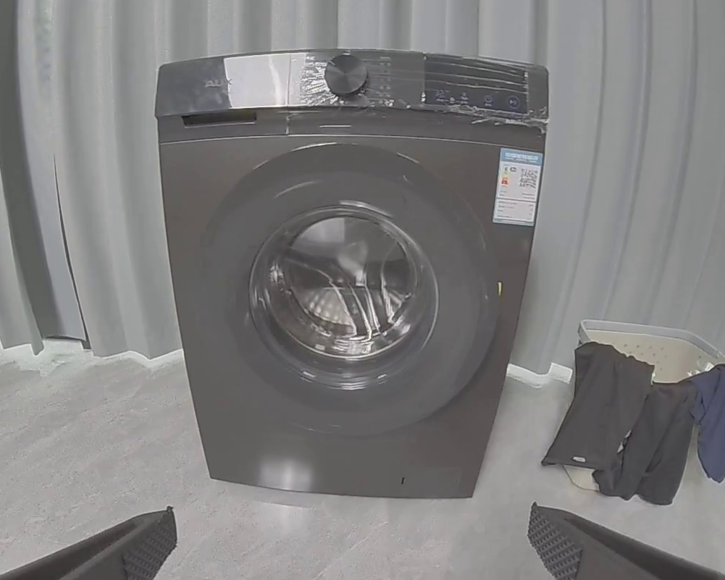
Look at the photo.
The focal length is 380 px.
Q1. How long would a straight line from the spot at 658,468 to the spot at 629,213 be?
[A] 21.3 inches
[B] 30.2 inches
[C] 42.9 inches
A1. B

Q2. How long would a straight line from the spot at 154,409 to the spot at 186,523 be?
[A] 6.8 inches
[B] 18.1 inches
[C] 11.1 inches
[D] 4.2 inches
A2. B

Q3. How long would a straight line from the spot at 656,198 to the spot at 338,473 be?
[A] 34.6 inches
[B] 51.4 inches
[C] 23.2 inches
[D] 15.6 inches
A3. B

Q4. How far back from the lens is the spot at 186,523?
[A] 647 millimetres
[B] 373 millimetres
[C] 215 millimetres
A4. A

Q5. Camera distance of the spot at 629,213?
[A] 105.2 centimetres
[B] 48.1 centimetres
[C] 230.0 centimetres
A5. A

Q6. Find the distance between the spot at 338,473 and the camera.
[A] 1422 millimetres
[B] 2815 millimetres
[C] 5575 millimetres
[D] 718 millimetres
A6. D

